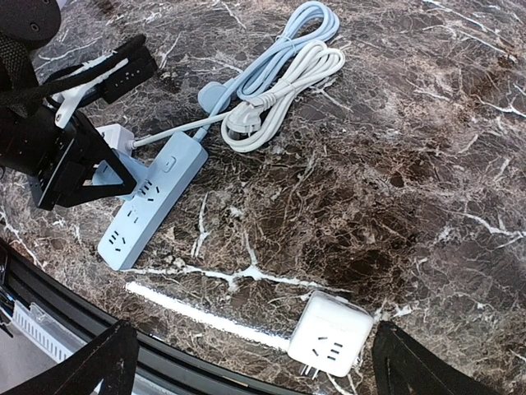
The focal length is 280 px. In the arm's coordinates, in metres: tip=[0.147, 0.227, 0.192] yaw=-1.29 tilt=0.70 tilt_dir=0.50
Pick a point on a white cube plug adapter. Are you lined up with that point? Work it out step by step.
White cube plug adapter: pixel (333, 329)
Where the gripper would land if it went straight down: (291, 292)
Error right in the picture ≈ 0.038 m
Error up in the picture ≈ -0.027 m
Picture right, in the arm's axes = (cos(yaw), sin(yaw)) = (cos(-1.29), sin(-1.29)) = (0.277, -0.961)
Picture up, in the arm's axes = (-sin(yaw), cos(yaw)) = (0.961, 0.277)
Move = error right × picture right + error up × picture up = 0.038 × (0.277, -0.961) + (-0.027) × (0.961, 0.277) = (-0.015, -0.044) m
New position = tip + move = (0.147, 0.227) + (-0.015, -0.044) = (0.132, 0.183) m
Distance to move = √((-0.015)² + (-0.044)²) = 0.046 m
Lined up (within 0.02 m)? 0.046 ≥ 0.02, so no
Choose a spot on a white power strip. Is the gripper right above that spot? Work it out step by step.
White power strip: pixel (179, 160)
Where the gripper would land if it went straight down: (291, 292)
Error right in the picture ≈ -0.113 m
Error up in the picture ≈ 0.136 m
Picture right, in the arm's axes = (cos(yaw), sin(yaw)) = (cos(-1.29), sin(-1.29)) = (0.277, -0.961)
Picture up, in the arm's axes = (-sin(yaw), cos(yaw)) = (0.961, 0.277)
Move = error right × picture right + error up × picture up = -0.113 × (0.277, -0.961) + 0.136 × (0.961, 0.277) = (0.099, 0.146) m
New position = tip + move = (0.147, 0.227) + (0.099, 0.146) = (0.246, 0.373) m
Distance to move = √(0.099² + 0.146²) = 0.176 m
Lined up (within 0.02 m)? 0.176 ≥ 0.02, so no
